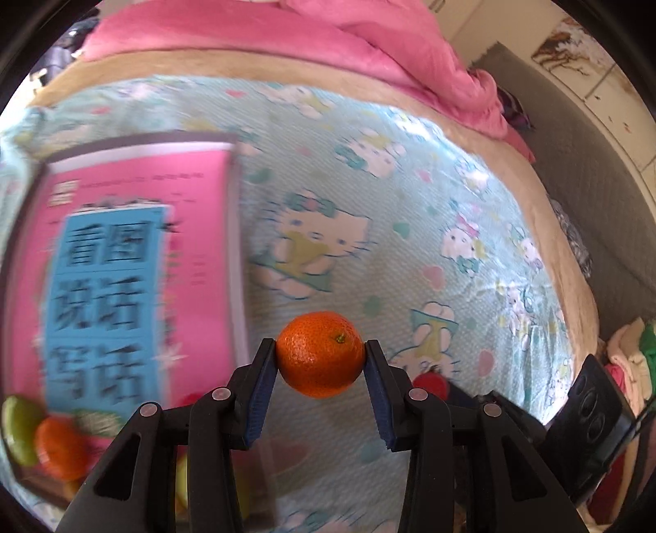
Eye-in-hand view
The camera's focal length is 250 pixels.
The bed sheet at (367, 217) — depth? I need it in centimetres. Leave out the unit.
26
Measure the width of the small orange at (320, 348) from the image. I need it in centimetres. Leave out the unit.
4
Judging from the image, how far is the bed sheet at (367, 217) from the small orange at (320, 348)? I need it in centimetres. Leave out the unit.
19
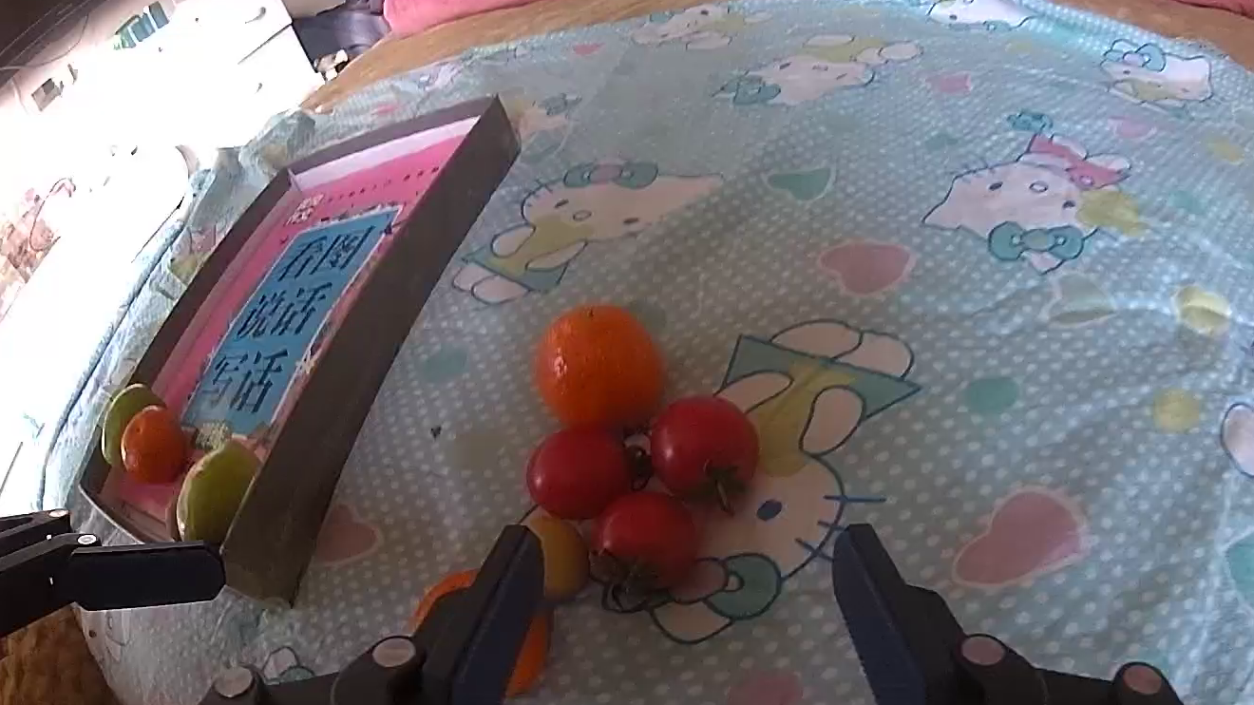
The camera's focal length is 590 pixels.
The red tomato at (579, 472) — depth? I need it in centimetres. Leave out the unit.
16
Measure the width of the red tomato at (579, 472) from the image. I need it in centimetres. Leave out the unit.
3
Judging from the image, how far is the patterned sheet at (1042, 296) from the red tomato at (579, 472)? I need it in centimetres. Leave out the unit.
17
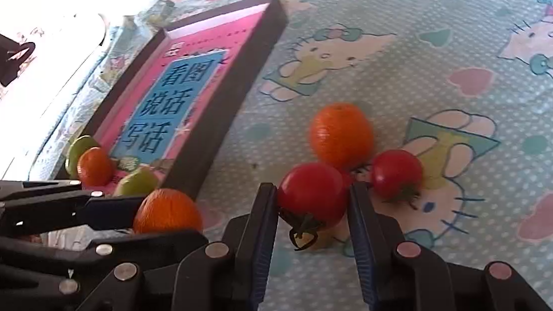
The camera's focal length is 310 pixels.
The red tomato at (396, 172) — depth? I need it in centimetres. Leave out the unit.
16
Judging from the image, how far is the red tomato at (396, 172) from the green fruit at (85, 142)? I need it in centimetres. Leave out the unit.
33
